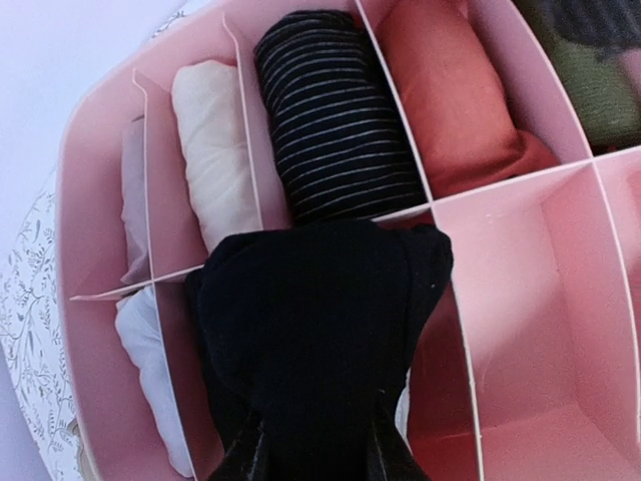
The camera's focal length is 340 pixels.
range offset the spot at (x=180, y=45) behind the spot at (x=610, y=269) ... 0.055 m
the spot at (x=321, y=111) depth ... 0.131 m
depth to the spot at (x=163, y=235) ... 0.148 m
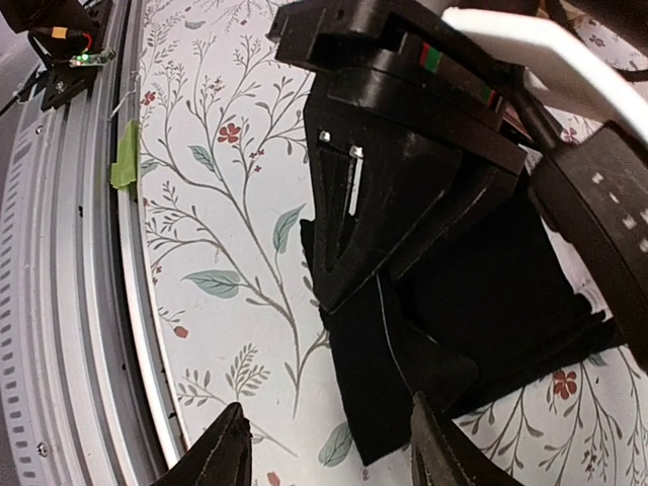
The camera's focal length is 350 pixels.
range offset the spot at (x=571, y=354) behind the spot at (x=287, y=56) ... 0.040 m
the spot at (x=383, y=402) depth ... 0.114 m
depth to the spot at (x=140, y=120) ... 0.222 m
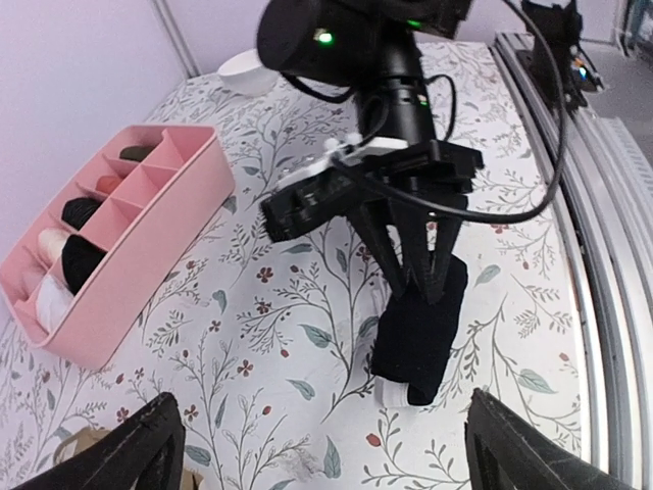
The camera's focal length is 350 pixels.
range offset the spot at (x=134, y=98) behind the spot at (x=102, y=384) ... 0.348 m
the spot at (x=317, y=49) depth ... 0.176 m
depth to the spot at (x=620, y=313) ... 0.213 m
